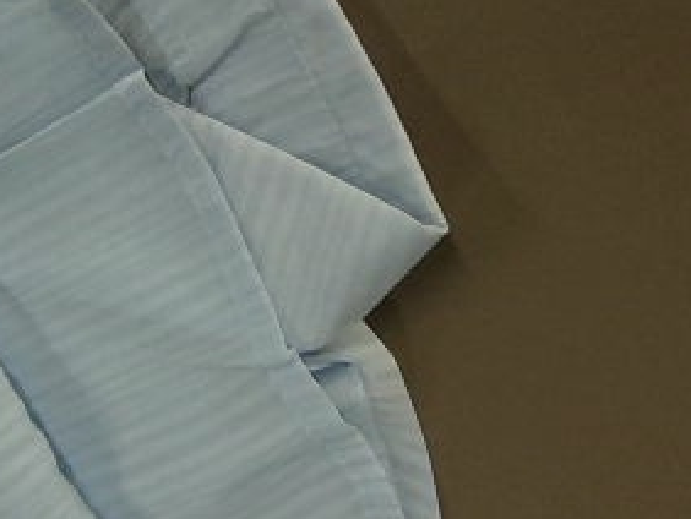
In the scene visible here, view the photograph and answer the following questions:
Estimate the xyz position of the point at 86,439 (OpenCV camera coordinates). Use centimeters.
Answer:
(-6.8, 4.8, 30.1)

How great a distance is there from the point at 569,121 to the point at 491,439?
8.0cm

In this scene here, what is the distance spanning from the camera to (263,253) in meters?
0.27

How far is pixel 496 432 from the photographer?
0.943 feet

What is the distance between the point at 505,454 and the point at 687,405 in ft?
0.14

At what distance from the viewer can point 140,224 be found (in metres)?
0.28

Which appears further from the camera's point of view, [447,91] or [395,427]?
[395,427]

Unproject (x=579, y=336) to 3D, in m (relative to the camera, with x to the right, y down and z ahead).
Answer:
(0.054, 0.018, 0.278)

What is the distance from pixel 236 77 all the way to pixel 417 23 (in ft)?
0.15

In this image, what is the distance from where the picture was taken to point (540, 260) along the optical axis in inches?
10.82

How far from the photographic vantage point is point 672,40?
25.7cm

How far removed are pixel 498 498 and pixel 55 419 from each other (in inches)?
4.54

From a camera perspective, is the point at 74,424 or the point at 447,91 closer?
the point at 447,91

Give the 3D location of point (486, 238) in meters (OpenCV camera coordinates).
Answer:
(0.033, -0.005, 0.276)

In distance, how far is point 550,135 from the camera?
26.7cm

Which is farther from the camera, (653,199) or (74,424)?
(74,424)

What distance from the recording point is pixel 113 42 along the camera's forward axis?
0.27 meters

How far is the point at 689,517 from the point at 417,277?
0.274ft

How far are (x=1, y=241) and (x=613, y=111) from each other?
0.512 feet

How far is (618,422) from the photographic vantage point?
0.28 m

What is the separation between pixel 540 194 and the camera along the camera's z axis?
27.1cm
